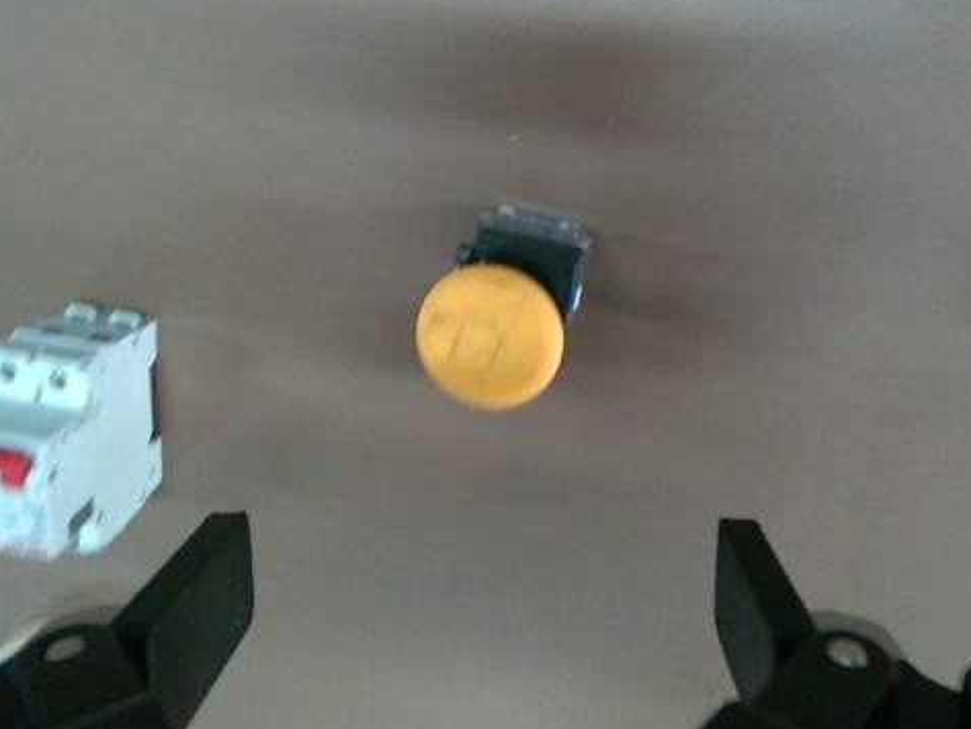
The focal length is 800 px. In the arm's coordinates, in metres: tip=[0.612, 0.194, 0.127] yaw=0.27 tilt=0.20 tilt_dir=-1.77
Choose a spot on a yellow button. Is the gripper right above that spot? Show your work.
Yellow button: at (490, 338)
Spot straight below the gripper: (542, 313)
Error right in the picture ≈ -0.006 m
Error up in the picture ≈ 0.023 m, ignoring height (the point only appears below the landing spot because of the viewpoint)
Picture right, in the arm's axes = (cos(yaw), sin(yaw)) = (cos(0.27), sin(0.27)) = (0.964, 0.267)
Picture up, in the arm's axes = (-sin(yaw), cos(yaw)) = (-0.267, 0.964)
Move = error right × picture right + error up × picture up = -0.006 × (0.964, 0.267) + 0.023 × (-0.267, 0.964) = (-0.012, 0.021) m
New position = tip + move = (0.612, 0.194) + (-0.012, 0.021) = (0.600, 0.215) m
Length of the move = √((-0.012)² + 0.021²) = 0.024 m
Lined up (within 0.02 m)? 0.024 ≥ 0.02, so no
